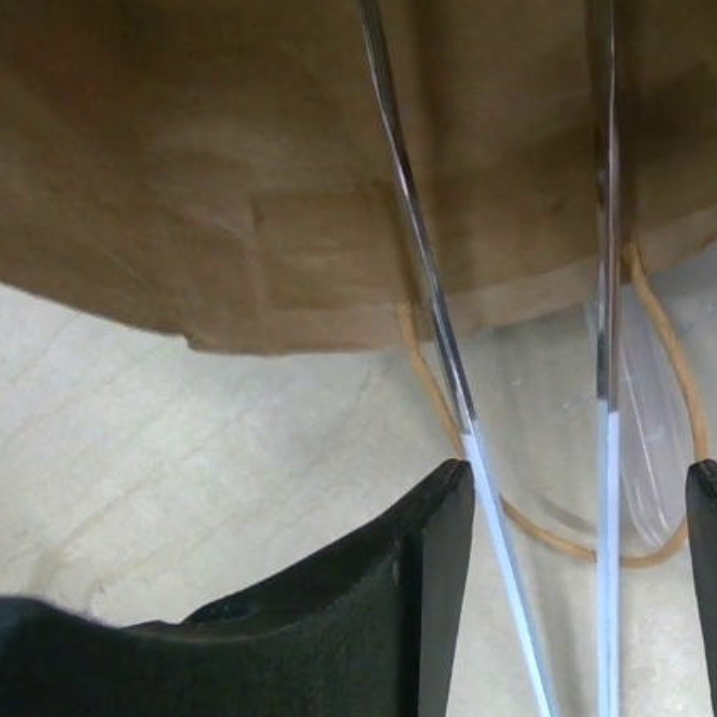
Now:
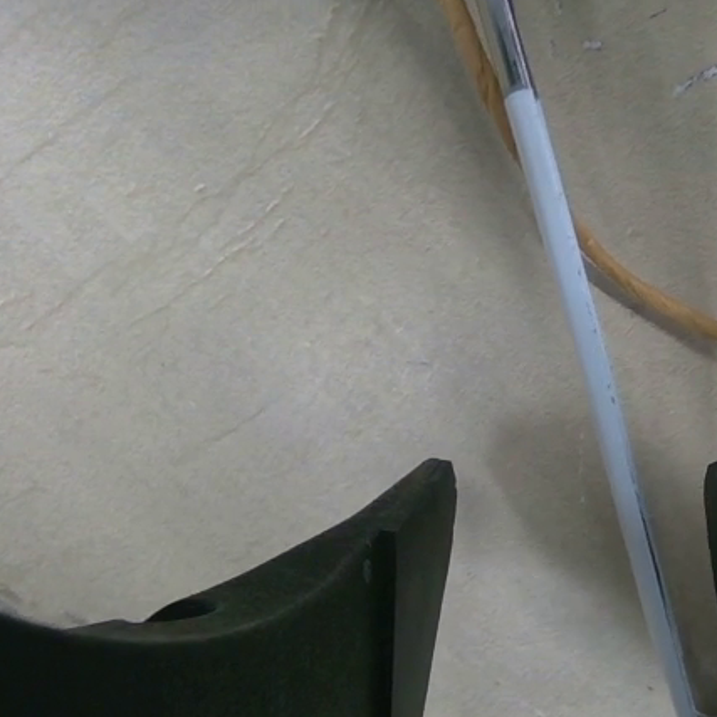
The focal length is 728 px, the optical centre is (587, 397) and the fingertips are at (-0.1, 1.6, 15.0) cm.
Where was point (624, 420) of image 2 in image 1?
[523, 600]
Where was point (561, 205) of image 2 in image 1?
[489, 485]
